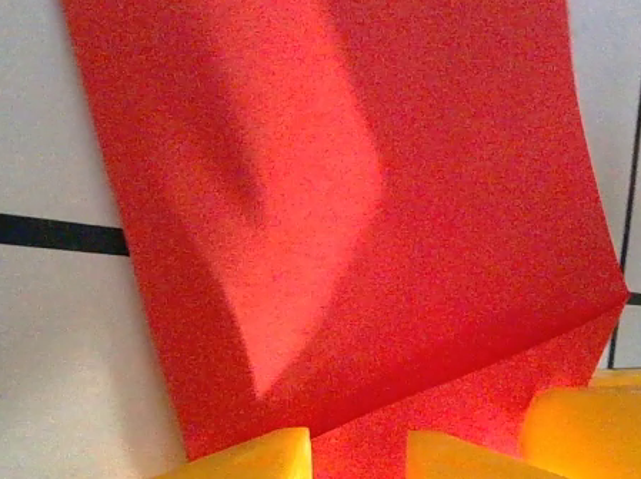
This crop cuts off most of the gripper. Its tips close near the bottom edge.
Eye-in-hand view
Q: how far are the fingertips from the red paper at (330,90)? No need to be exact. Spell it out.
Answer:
Sixty-two millimetres
